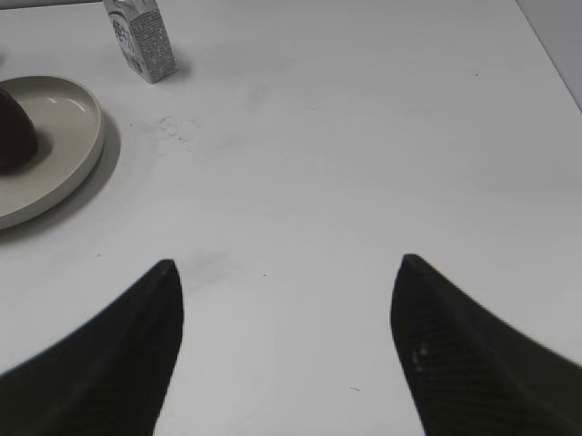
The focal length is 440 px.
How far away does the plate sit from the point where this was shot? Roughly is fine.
49 cm
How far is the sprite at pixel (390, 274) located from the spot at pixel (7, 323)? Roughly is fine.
Not in this picture
